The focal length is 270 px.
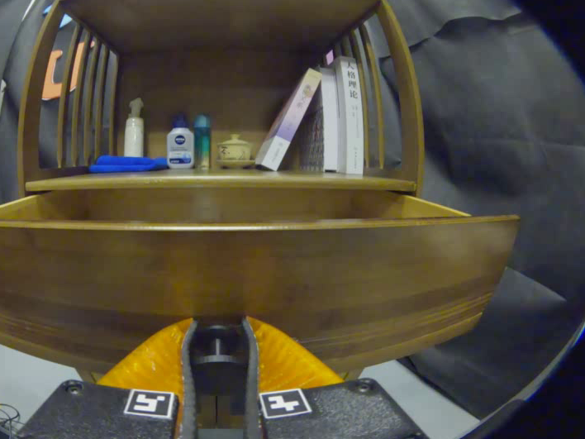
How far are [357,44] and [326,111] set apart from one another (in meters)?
0.195

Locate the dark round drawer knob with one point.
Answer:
(216, 348)

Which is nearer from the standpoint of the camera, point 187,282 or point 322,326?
point 187,282

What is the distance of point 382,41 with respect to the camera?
0.832 meters

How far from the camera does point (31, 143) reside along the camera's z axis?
0.207 m

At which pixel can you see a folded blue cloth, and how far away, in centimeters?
(127,163), 42.1 centimeters

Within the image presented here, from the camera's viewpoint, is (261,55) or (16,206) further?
(261,55)

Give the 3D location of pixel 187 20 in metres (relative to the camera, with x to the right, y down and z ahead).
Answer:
(-0.168, -0.460, 0.349)

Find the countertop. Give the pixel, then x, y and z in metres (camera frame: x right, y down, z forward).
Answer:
(349, 183), at (0.072, -0.050, 0.319)

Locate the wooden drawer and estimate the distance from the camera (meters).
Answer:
[216,276], 0.132 meters

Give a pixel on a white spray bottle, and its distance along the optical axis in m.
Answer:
(133, 130), 0.483 m

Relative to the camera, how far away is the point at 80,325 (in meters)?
0.118

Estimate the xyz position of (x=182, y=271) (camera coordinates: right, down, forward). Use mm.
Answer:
(-56, 32, 127)

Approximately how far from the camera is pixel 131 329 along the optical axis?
0.128m

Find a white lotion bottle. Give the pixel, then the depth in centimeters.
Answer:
(180, 147), 52.9 centimeters

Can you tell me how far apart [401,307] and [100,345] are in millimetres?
217

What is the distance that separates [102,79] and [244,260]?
0.572 metres

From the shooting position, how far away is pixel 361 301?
0.537 feet

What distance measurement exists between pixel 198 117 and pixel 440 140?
0.838 m

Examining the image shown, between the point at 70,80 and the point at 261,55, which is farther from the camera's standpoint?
the point at 261,55

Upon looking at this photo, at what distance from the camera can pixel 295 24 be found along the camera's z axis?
1.345 ft

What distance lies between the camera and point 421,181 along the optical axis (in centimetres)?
34.2

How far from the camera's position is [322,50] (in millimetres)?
545
